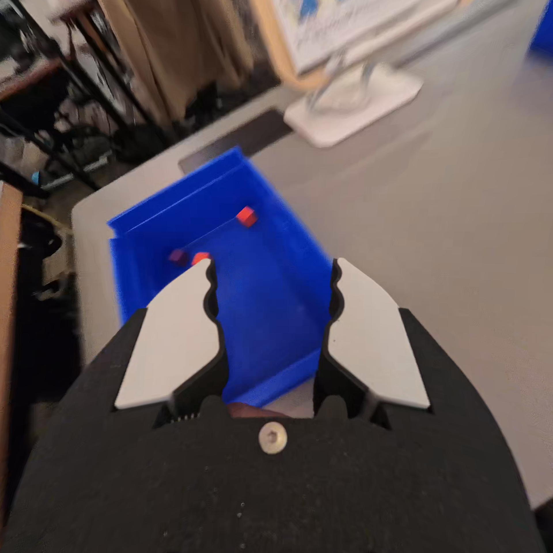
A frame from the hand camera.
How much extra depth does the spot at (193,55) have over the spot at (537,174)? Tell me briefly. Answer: Just about 1028 mm.
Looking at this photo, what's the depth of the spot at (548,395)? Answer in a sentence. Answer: I'd say 215 mm.
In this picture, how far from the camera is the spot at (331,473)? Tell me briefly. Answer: Roughly 44 mm from the viewpoint.
